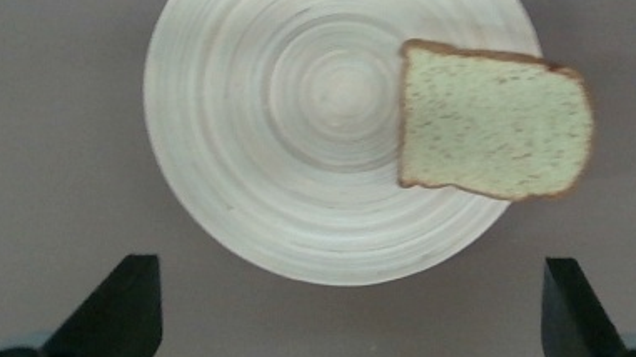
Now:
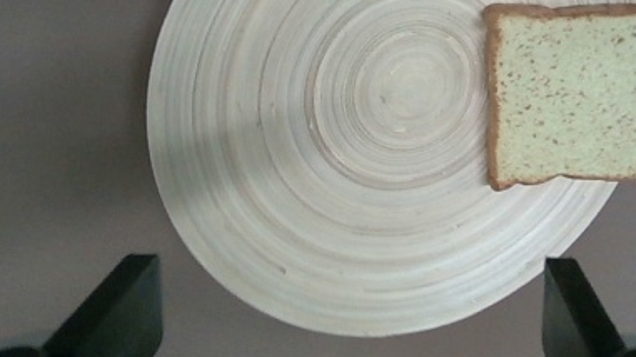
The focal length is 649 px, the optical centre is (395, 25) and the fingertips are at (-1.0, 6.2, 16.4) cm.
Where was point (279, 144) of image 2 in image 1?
[240, 115]
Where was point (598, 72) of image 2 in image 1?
[484, 104]
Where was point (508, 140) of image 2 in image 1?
[411, 148]
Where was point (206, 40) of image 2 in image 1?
[190, 30]
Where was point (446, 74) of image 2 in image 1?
[373, 87]
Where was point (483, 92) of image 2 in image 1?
[400, 107]
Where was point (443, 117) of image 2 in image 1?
[369, 121]
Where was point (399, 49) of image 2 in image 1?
[337, 62]
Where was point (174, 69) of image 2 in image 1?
[166, 46]
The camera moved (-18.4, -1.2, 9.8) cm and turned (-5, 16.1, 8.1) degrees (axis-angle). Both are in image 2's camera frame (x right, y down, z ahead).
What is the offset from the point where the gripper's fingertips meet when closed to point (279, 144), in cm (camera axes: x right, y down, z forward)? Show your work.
Match in image 1: (240, 115)
Lens distortion: small
With the camera's turn undone = (240, 115) rotated by (5, -16.1, -8.1) degrees = (43, 101)
Shift in x = 43 - 279 = -236 px
Pixels from centre = 43 - 395 = -352 px
Depth = (focal length * move right - pixels from centre * move ahead) / shift = (649 * (-18.4) - (-352) * 9.8) / (-236) = (-11941.6 - (-3449.6)) / (-236) = -8492 / (-236) = 36.0 cm
Right of the camera = (x - centre x) * depth / focal length = (279 - 395) * 36.0 / 649 = -6.4 cm
Down from the camera = (y - centre y) * depth / focal length = (144 - 25) * 36.0 / 649 = 6.6 cm
Offset = (right, down, depth) - fingertips = (-6.4, 6.6, 36.0) - (-1.0, 6.2, 16.4) = (-5.4, 0.4, 19.6) cm
Between the fingers? no
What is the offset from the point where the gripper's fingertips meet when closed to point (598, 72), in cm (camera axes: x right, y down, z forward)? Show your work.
Match in image 1: (484, 104)
Lens distortion: small
With the camera's turn undone = (484, 104) rotated by (5, -16.1, -8.1) degrees = (307, 46)
Shift in x = 307 - 598 = -291 px
Pixels from centre = 307 - 395 = -88 px
Depth = (focal length * move right - pixels from centre * move ahead) / shift = (649 * (-18.4) - (-88) * 9.8) / (-291) = (-11941.6 - (-862.4)) / (-291) = -11079.2 / (-291) = 38.1 cm
Right of the camera = (x - centre x) * depth / focal length = (598 - 395) * 38.1 / 649 = 11.9 cm
Down from the camera = (y - centre y) * depth / focal length = (72 - 25) * 38.1 / 649 = 2.8 cm
Offset = (right, down, depth) - fingertips = (11.9, 2.8, 38.1) - (-1.0, 6.2, 16.4) = (12.9, -3.4, 21.7) cm
Between the fingers? no
